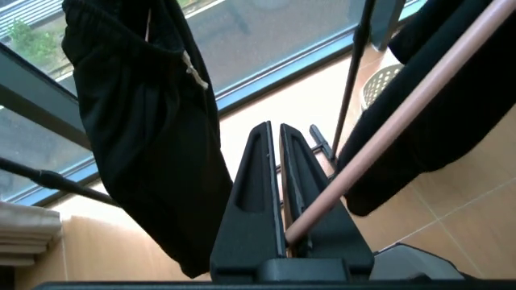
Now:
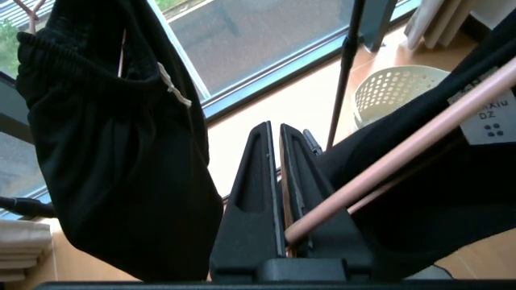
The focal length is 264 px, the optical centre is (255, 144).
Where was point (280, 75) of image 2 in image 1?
[288, 71]
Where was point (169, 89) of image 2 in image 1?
[188, 70]
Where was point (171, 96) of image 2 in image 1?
[189, 77]
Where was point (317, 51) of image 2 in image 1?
[325, 48]
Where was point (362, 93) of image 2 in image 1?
[370, 88]
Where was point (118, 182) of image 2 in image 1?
[149, 140]
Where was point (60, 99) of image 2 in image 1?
[101, 59]
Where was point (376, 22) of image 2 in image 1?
[385, 20]
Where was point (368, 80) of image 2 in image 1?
[375, 76]
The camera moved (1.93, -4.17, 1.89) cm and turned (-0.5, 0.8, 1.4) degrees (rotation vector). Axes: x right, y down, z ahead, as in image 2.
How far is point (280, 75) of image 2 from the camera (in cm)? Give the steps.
In image 1: (288, 71)
Lens distortion: small
Without the rotation = (288, 71) rotated by (0.5, -0.8, -1.4) degrees = (283, 68)
Disparity in y = 68 - 75 = -7 px, too small to triangulate
Estimated depth ~ 147.6 cm
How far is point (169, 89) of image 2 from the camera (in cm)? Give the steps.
In image 1: (188, 70)
Lens distortion: small
Without the rotation = (188, 70) rotated by (0.5, -0.8, -1.4) degrees = (182, 69)
Disparity in y = 69 - 89 = -20 px
Pixels from centre = 69 - 144 = -75 px
Depth = (focal length * move down - pixels from centre * move ahead) / disparity = (264 * (-4.17) - (-75) * 1.89) / (-20) = (-1100.88 - (-141.75)) / (-20) = -959.13 / (-20) = 48.0 cm
